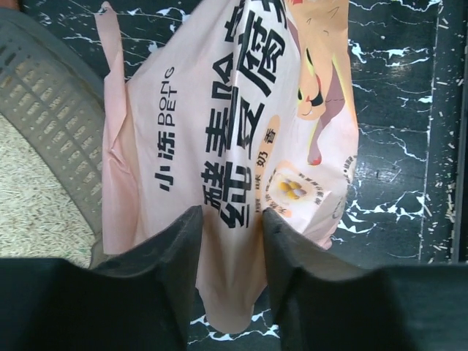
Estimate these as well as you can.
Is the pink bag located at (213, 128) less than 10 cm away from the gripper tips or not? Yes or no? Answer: yes
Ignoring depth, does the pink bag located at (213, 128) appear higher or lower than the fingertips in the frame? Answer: higher
